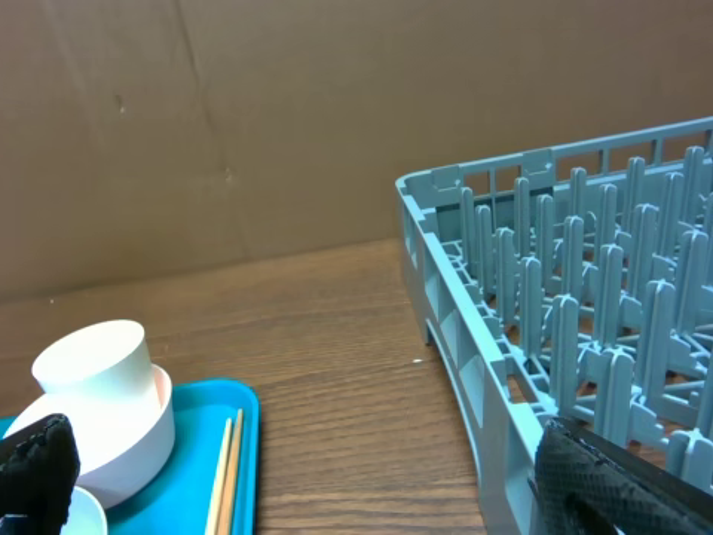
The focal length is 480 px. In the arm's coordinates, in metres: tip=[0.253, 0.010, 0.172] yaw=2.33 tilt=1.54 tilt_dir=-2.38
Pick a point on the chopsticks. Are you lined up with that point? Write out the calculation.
Chopsticks: pixel (225, 476)
Where the gripper would land if lowered vertically: below the image
Error right in the image ≈ -0.086 m
Error up in the image ≈ 0.143 m
Image right, in the arm's axes = (cos(yaw), sin(yaw)) = (cos(2.33), sin(2.33)) = (-0.688, 0.725)
Image up, in the arm's axes = (-sin(yaw), cos(yaw)) = (-0.725, -0.688)
Move = error right × image right + error up × image up = -0.086 × (-0.688, 0.725) + 0.143 × (-0.725, -0.688) = (-0.045, -0.161) m
Target = tip + move = (0.253, 0.010) + (-0.045, -0.161) = (0.208, -0.151) m
Length of the move = √((-0.045)² + (-0.161)²) = 0.167 m
Lined up (within 0.02 m)? 0.167 ≥ 0.02, so no
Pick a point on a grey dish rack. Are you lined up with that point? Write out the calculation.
Grey dish rack: pixel (606, 297)
Where the gripper would land if lowered vertically: below the image
Error right in the image ≈ 0.185 m
Error up in the image ≈ 0.216 m
Image right, in the arm's axes = (cos(yaw), sin(yaw)) = (cos(2.33), sin(2.33)) = (-0.688, 0.725)
Image up, in the arm's axes = (-sin(yaw), cos(yaw)) = (-0.725, -0.688)
Move = error right × image right + error up × image up = 0.185 × (-0.688, 0.725) + 0.216 × (-0.725, -0.688) = (-0.284, -0.014) m
Target = tip + move = (0.253, 0.010) + (-0.284, -0.014) = (-0.031, -0.004) m
Length of the move = √((-0.284)² + (-0.014)²) = 0.284 m
Lined up (within 0.02 m)? 0.284 ≥ 0.02, so no
